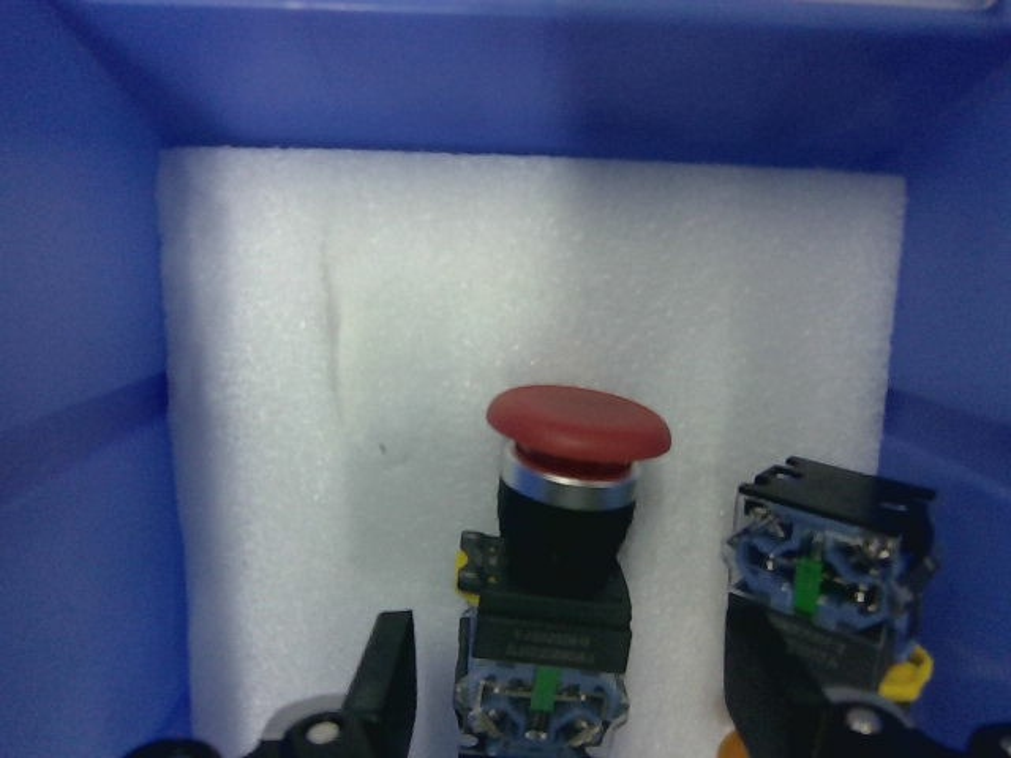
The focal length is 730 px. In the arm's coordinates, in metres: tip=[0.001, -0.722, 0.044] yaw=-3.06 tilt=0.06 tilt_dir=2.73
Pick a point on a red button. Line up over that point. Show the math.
Red button: pixel (577, 472)
Going straight down, the gripper lands at: (566, 644)
Offset right in the image ≈ 0.001 m
Offset up in the image ≈ 0.040 m
Image right, in the arm's axes = (cos(yaw), sin(yaw)) = (cos(-3.06), sin(-3.06)) = (-0.997, -0.082)
Image up, in the arm's axes = (-sin(yaw), cos(yaw)) = (0.082, -0.997)
Move = offset right × image right + offset up × image up = 0.001 × (-0.997, -0.082) + 0.040 × (0.082, -0.997) = (0.002, -0.040) m
New position = tip + move = (0.001, -0.722) + (0.002, -0.040) = (0.003, -0.762) m
Distance to move = √(0.002² + (-0.040)²) = 0.040 m
Lined up to begin with (within 0.02 m)? 0.040 ≥ 0.02, so no
